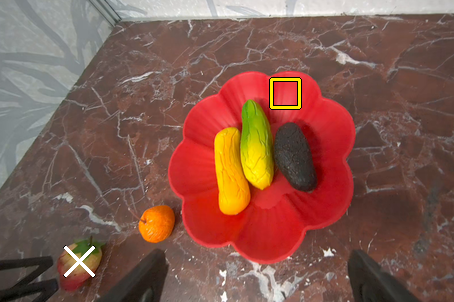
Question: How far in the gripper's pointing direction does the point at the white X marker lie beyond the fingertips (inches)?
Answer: 4.7 in

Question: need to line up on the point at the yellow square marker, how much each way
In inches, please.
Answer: Right by 2.0 in, up by 0.8 in

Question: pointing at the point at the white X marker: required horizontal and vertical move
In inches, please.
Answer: Left by 9.9 in, down by 6.9 in

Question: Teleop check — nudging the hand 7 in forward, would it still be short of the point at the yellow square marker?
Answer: Yes

